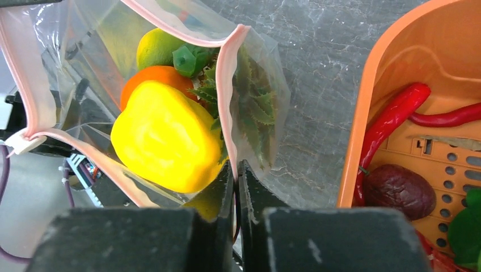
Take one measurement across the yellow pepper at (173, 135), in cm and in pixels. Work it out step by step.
Actual span ~ 6.0 cm
Edges: (147, 179), (194, 101)
Span in the image = sqrt((194 - 147)**2 + (179 - 101)**2) = 91 px
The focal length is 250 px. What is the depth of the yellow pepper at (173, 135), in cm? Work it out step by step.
Depth = focal length * actual span / span in the image = 250 * 6.0 / 91 = 16.5 cm
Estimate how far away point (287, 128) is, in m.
0.36
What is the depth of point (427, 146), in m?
0.28
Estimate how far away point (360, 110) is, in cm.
17.1
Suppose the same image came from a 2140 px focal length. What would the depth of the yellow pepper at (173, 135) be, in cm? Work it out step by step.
Depth = focal length * actual span / span in the image = 2140 * 6.0 / 91 = 141.1 cm
